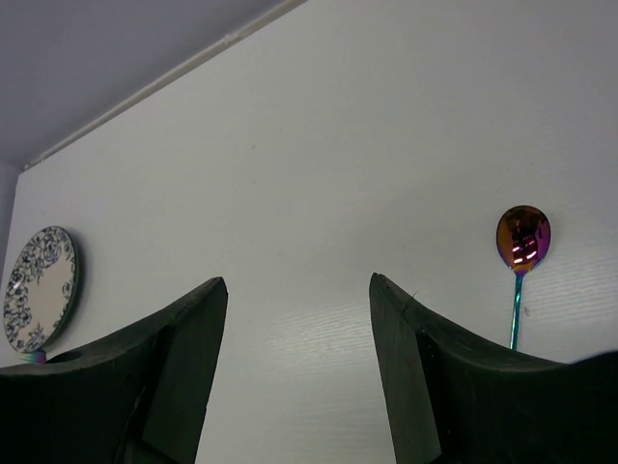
From where the picture was taken, the spot at [210, 431] is about 427 mm away.
In this photo, of the spot at [257, 257] and the spot at [598, 248], the one closer to the camera is the spot at [598, 248].
The spot at [251, 392] and the spot at [598, 248] are 349 mm apart.
The camera sees the spot at [473, 365] at a depth of 64 mm.
The range from the camera to the spot at [251, 392] is 412 mm.
The additional distance from the camera to the spot at [56, 349], beyond the spot at [316, 449], is 250 mm.
The real-world distance between the spot at [210, 431] and the spot at [257, 257] is approximately 203 mm.
